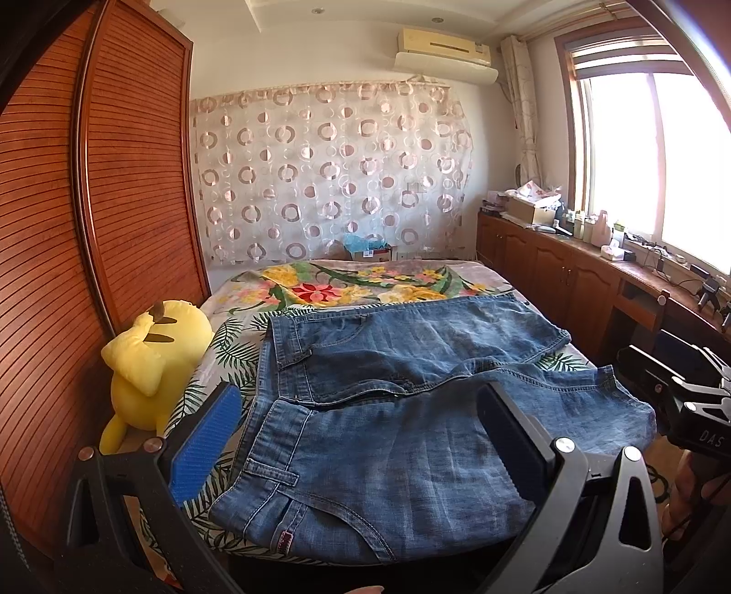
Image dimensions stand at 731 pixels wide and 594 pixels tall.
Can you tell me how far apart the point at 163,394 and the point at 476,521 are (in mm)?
590

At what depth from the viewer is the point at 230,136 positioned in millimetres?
1711

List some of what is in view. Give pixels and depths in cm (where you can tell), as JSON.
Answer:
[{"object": "patterned curtain", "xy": [329, 169], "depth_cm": 192.1}, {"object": "flowered bed", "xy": [346, 288], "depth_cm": 133.1}, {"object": "yellow plush toy", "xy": [150, 361], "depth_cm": 47.2}, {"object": "wooden cabinet counter", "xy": [594, 260], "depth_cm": 106.7}, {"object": "slatted wooden wardrobe", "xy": [91, 228]}]

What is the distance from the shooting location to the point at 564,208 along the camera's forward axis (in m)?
1.510

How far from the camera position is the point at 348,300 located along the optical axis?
121.0 centimetres

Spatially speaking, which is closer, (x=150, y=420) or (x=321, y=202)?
(x=150, y=420)

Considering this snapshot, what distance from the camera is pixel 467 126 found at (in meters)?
1.841

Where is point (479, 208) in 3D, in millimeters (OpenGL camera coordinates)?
(1030, 826, -2132)

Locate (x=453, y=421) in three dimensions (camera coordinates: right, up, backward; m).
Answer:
(0.104, -0.125, -0.277)

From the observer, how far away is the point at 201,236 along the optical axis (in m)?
2.024

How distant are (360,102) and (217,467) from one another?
7.374 feet

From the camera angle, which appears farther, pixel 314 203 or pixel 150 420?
pixel 314 203

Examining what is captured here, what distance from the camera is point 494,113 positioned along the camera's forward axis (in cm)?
179.5

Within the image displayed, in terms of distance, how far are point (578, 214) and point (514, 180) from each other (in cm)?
82.7

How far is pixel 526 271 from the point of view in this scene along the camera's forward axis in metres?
1.647

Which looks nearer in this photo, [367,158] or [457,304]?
[457,304]

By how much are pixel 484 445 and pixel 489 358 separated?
0.140 meters

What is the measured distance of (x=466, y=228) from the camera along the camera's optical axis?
7.169 feet
